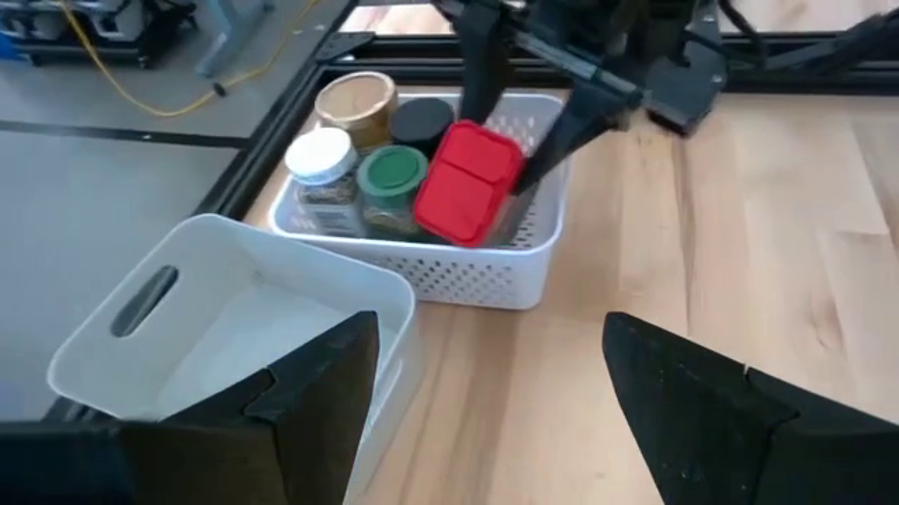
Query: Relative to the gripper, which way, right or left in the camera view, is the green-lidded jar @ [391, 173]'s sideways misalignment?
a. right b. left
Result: b
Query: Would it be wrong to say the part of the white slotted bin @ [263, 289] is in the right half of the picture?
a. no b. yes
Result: b
